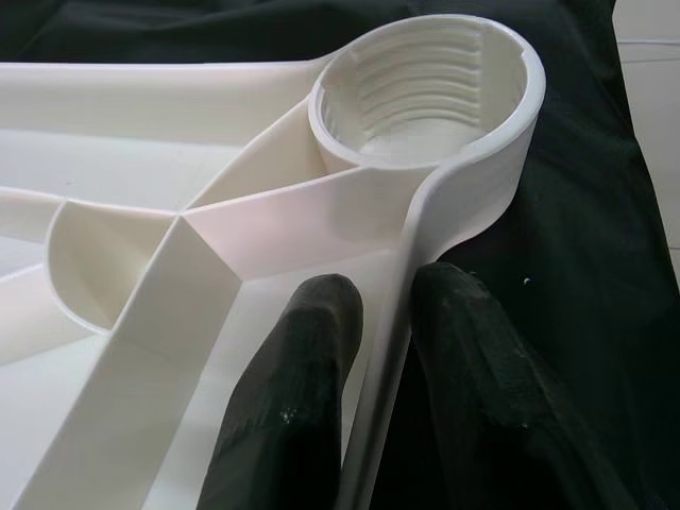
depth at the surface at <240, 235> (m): 0.124
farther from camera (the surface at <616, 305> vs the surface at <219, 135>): surface at <219, 135>
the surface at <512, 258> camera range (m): 0.125
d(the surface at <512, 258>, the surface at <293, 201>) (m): 0.065
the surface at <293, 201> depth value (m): 0.115
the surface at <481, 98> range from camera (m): 0.135
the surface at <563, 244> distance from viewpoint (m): 0.122
